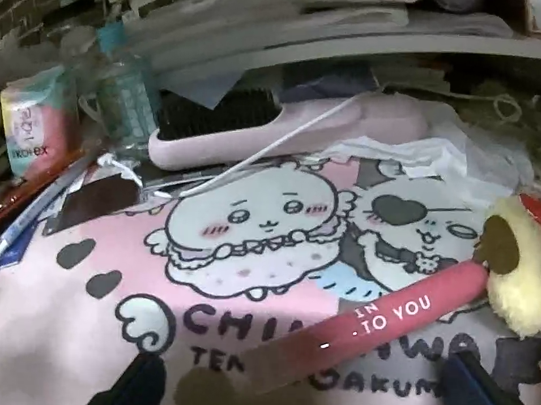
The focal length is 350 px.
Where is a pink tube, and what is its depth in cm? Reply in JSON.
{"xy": [288, 360], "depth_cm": 11.4}
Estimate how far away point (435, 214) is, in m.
0.181
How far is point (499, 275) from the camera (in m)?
0.120
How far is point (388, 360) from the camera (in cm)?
12.4
